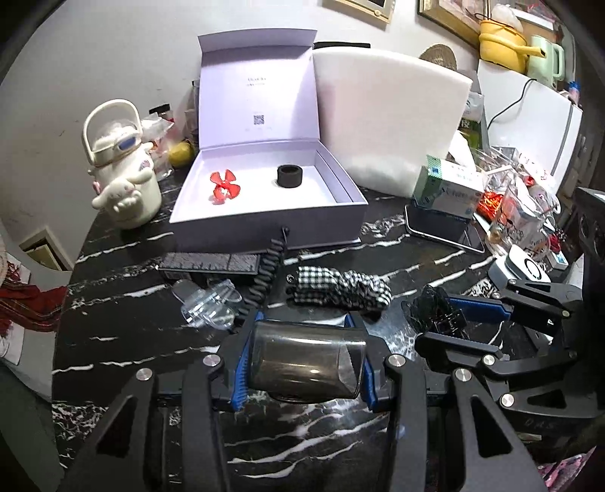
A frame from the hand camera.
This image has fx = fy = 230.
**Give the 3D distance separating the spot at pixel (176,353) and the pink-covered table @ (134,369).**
Pink-covered table not found

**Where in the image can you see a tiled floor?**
Tiled floor not found

**So how far away from us is the spot at pixel (368,310) in this picture?**
22.2 centimeters

**Along the viewing direction, how far away is the spot at pixel (318,313)?**
22.0 centimeters

**What's the distance from my viewpoint to the checked scrunchie?**
21.1 centimeters

**Point to the smoky translucent cup.**
(308,365)

**At what distance from the camera does the open lavender gift box @ (265,223) appear?**
24.4 centimeters

**Can you see the red flower-shaped clip?**
Yes

